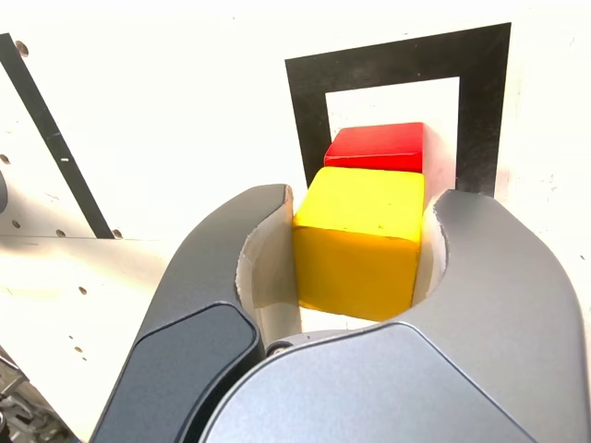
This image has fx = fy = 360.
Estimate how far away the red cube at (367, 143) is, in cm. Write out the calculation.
True span ≈ 4.1 cm
Opposite edges: (332, 142), (423, 147)
Span in pixels = √((423 − 332)² + (147 − 142)²) = 91 px
Distance from the camera = focal length × true span / span in pixels = 360 × 4.1 / 91 = 16.2 cm
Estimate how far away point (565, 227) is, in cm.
17.8
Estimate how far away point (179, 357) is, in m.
0.065
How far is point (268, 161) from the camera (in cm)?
20.9
